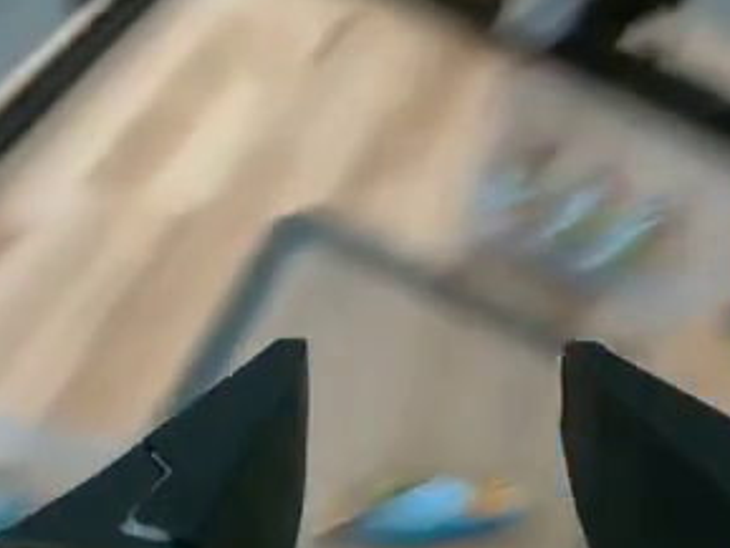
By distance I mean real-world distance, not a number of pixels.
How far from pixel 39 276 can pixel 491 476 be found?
315 mm

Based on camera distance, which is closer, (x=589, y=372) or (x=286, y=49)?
(x=589, y=372)

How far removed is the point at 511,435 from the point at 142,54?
1.336 ft

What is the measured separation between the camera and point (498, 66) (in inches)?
29.56

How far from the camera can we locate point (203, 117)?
0.630 meters

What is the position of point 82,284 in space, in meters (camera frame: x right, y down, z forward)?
(-0.183, 0.006, 0.527)

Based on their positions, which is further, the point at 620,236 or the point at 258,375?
the point at 620,236

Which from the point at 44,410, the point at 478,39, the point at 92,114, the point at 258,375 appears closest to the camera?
the point at 258,375

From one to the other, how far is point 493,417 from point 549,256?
0.147m

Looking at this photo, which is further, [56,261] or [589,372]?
[56,261]

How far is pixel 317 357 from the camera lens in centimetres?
54.3

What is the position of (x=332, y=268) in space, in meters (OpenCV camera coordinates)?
(-0.024, -0.004, 0.583)

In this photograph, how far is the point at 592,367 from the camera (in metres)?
0.096

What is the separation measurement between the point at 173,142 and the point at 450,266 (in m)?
0.227

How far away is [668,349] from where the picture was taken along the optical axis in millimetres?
620

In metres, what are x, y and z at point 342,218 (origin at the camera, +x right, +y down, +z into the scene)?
(-0.017, -0.042, 0.610)

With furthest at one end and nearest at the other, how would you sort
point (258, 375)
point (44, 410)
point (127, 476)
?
point (44, 410)
point (258, 375)
point (127, 476)

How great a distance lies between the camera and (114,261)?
543 millimetres

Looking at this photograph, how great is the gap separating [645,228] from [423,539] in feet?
1.097

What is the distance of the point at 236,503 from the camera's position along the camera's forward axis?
2.67 inches

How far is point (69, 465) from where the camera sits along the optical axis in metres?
0.465

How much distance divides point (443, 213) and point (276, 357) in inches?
21.50

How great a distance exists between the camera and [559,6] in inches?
29.70
